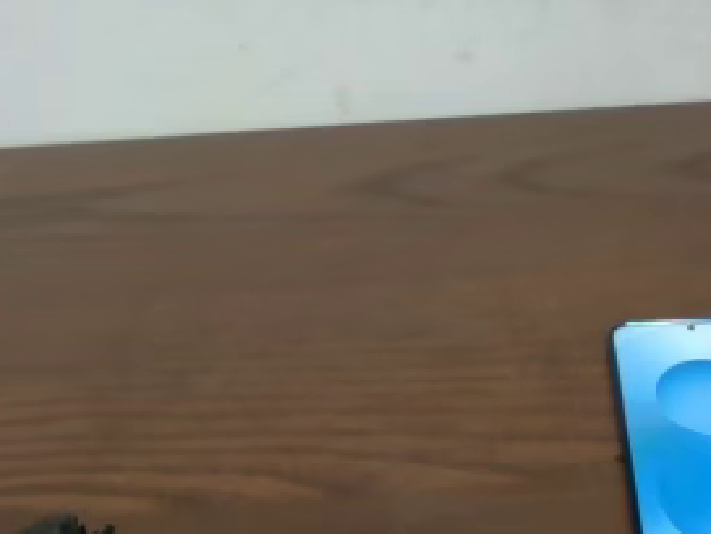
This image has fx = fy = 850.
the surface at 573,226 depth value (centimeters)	46.4
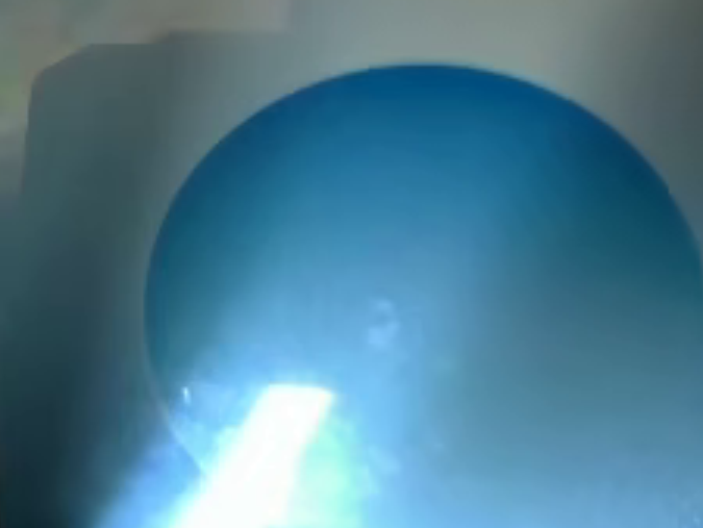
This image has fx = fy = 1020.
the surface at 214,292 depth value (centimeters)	8.3
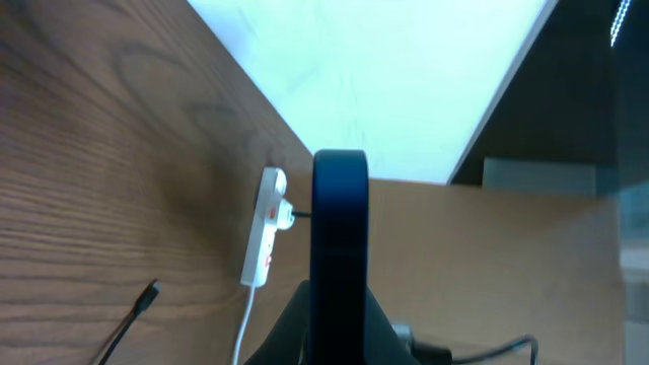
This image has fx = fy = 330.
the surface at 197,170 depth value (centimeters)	40.3
